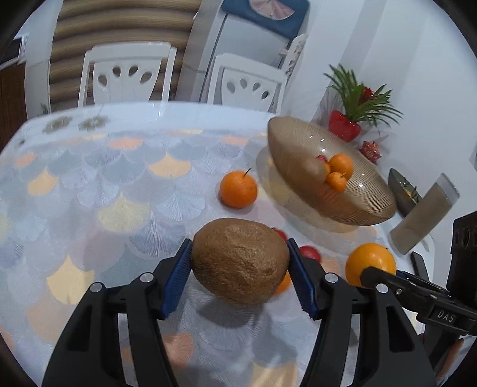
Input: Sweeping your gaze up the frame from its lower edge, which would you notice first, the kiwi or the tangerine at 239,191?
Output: the kiwi
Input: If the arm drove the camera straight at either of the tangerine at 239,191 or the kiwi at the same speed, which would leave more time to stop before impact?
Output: the tangerine
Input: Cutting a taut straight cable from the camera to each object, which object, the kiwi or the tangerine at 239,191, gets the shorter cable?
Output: the kiwi
